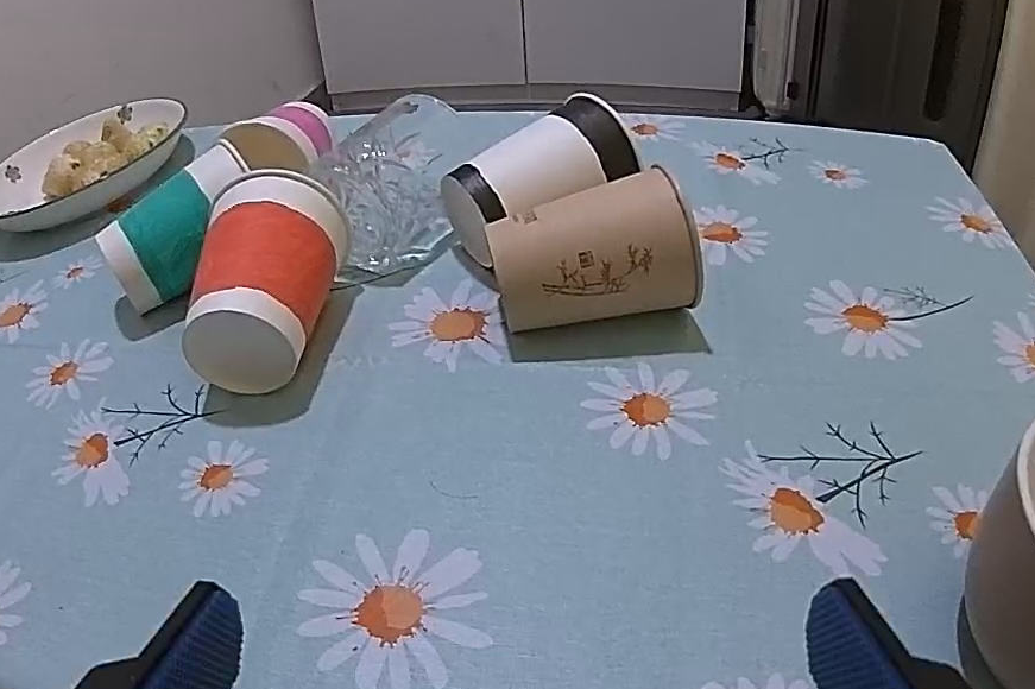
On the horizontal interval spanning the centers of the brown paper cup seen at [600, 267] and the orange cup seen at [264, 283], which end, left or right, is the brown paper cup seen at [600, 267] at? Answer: Right.
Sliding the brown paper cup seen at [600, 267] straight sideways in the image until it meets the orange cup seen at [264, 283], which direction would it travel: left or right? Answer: Left.
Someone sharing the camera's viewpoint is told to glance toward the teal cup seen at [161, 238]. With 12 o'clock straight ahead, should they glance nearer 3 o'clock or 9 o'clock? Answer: 9 o'clock.
